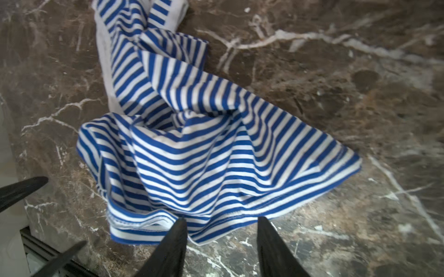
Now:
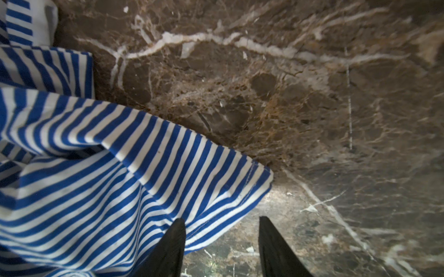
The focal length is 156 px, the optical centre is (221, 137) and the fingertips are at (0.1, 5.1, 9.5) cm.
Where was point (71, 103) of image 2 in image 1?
[204, 76]
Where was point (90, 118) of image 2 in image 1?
[223, 89]
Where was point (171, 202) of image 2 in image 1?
[269, 166]
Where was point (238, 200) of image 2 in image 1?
[325, 175]
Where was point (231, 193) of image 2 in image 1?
[320, 168]
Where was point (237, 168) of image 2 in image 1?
[327, 148]
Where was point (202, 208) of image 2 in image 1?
[290, 177]
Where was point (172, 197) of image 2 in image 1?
[270, 163]
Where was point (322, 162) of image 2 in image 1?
[411, 154]
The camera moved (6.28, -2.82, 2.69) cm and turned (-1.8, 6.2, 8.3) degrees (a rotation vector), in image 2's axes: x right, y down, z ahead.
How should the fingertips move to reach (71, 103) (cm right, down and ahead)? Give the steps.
Same point in image 1: (204, 76)
Lens distortion: small
With the camera's turn undone = (204, 76) rotated by (1.8, -6.2, -8.3) degrees = (177, 73)
Disparity in x = 177 - 71 = 106 px
Pixels from centre = 177 - 221 = -44 px
Depth = (focal length × move right - pixels from centre × move ahead) / disparity = (156 × 6.28 - (-44) × 2.69) / 106 = (979.68 - (-118.36)) / 106 = 1098.04 / 106 = 10.4 cm
Right of the camera ≈ -10.1 cm
Down from the camera ≈ -2.1 cm
From the fingertips = (right, down, depth) - fingertips = (-10.1, -2.1, 10.4) - (0.1, 5.1, 9.5) = (-10.2, -7.2, 0.9) cm
If I closed now, would that point be between the fingertips? no
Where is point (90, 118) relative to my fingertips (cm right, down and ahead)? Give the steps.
Same point in image 1: (223, 89)
Lens distortion: small
With the camera's turn undone = (223, 89) rotated by (1.8, -6.2, -8.3) degrees = (199, 85)
Disparity in x = 199 - 90 = 109 px
Pixels from centre = 199 - 221 = -22 px
Depth = (focal length × move right - pixels from centre × move ahead) / disparity = (156 × 6.28 - (-22) × 2.69) / 109 = (979.68 - (-59.18)) / 109 = 1038.86 / 109 = 9.5 cm
Right of the camera = (x - centre x) × depth / focal length = (90 - 221) × 9.5 / 156 = -8.0 cm
Down from the camera = (y - centre y) × depth / focal length = (118 - 137) × 9.5 / 156 = -1.2 cm
From the fingertips = (right, down, depth) - fingertips = (-8.0, -1.2, 9.5) - (0.1, 5.1, 9.5) = (-8.1, -6.3, 0.0) cm
If I closed now, would that point be between the fingertips? no
